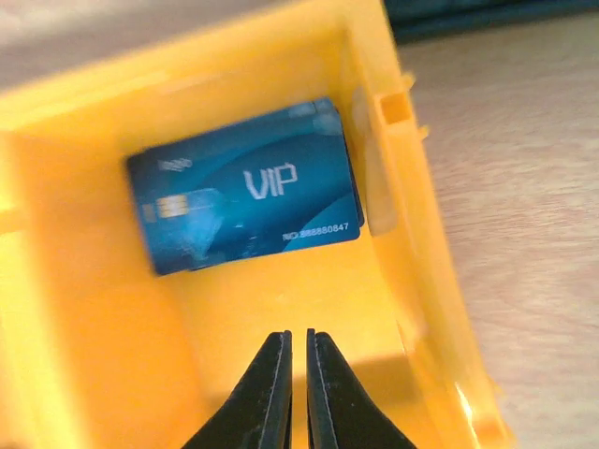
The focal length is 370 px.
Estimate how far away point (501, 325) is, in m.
0.17
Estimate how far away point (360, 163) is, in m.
0.14
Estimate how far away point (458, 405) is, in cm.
10.1
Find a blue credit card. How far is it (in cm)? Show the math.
Pixel: (260, 186)
Opposite edges: (139, 215), (349, 166)
Span in pixels = sqrt((349 - 139)^2 + (215 - 166)^2) = 216 px
Physical span ≈ 8.9 cm
Distance from the camera = focal length * physical span / span in pixels = 370 * 8.9 / 216 = 15.2 cm
